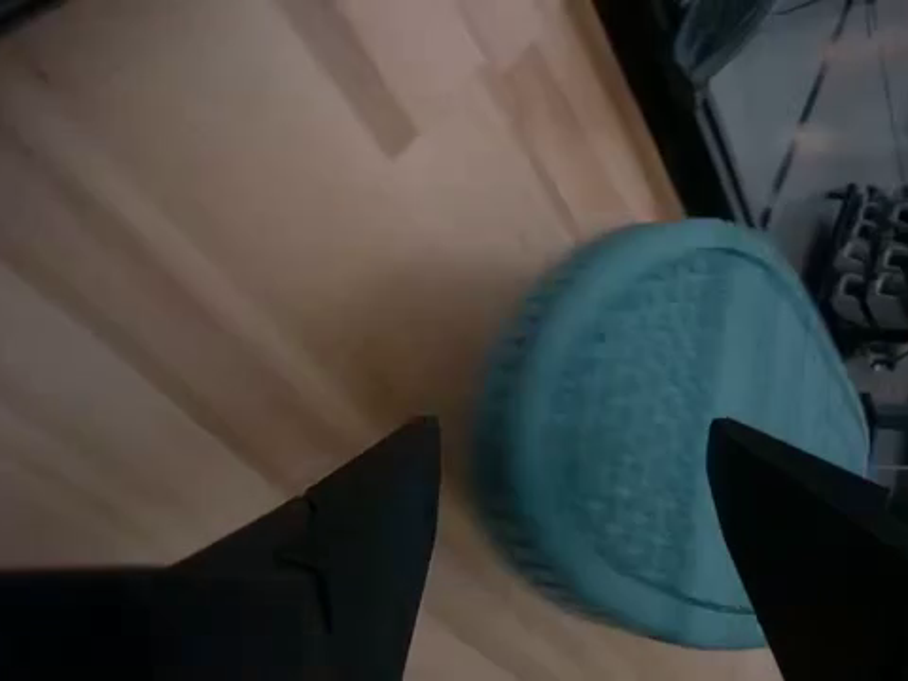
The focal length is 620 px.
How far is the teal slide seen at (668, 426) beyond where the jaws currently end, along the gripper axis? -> 18 mm
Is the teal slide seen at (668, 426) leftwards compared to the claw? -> no
